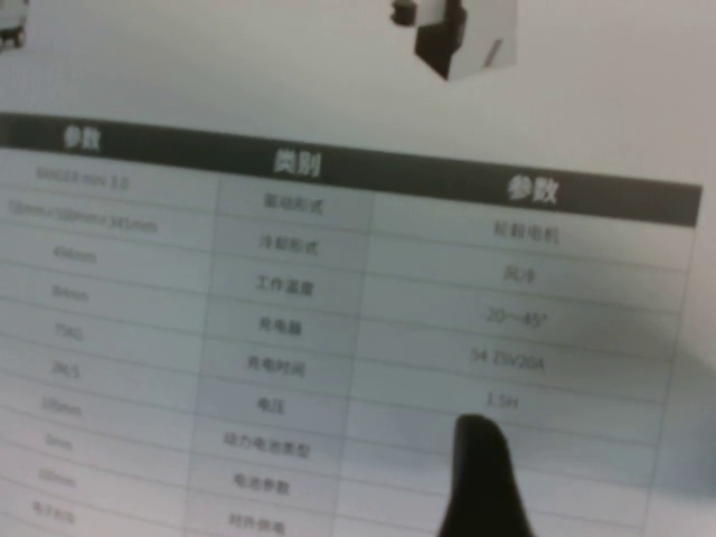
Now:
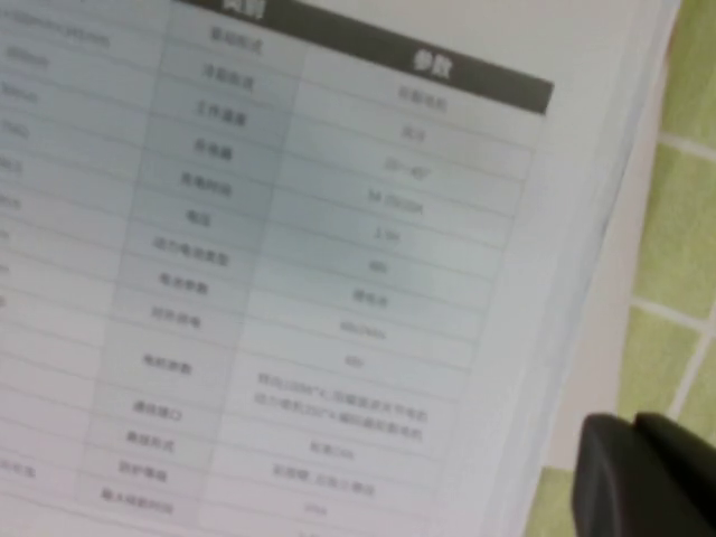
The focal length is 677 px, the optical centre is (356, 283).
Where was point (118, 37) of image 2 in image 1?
[165, 221]
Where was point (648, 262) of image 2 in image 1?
out of view
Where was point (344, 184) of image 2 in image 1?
[442, 347]
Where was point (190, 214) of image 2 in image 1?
[266, 407]
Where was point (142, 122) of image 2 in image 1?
[201, 310]
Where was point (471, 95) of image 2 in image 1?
[589, 217]
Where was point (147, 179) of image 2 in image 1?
[213, 373]
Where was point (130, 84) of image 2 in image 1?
[184, 270]
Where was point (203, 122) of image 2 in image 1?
[267, 299]
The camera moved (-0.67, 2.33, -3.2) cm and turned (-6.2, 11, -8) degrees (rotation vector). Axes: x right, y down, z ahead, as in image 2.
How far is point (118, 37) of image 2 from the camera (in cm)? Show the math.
Same point in image 1: (165, 221)
Lens distortion: small
Without the rotation = (165, 221) rotated by (6.2, -11, 8) degrees = (27, 100)
Shift in x = 27 - 118 = -91 px
Pixels from centre = 27 - 356 = -329 px
Depth = (focal length * move right - pixels from centre * move ahead) / shift = (677 * (-0.67) - (-329) * (-3.2)) / (-91) = (-453.59 - 1052.8) / (-91) = -1506.39 / (-91) = 16.6 cm
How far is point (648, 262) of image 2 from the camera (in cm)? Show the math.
Same point in image 1: out of view, so can't triangulate
Depth by eye: about 17.7 cm
